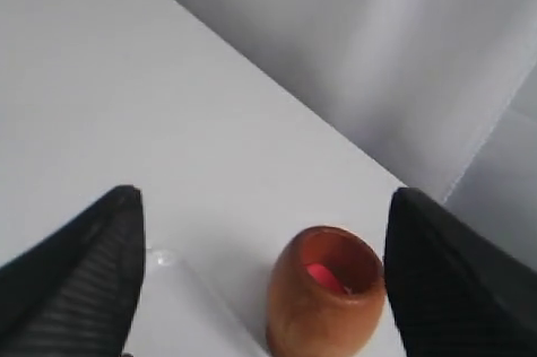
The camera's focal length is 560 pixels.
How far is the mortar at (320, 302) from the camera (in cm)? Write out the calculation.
Actual size ~ 10.0 cm
Opposite edges: (268, 285), (378, 322)
Apparent size = sqrt((378 - 268)**2 + (322 - 285)**2) = 116 px
Distance = focal length * actual size / apparent size = 560 * 10.0 / 116 = 48.3 cm
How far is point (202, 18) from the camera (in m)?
1.204
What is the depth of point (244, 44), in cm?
112.5
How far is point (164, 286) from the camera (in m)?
0.554
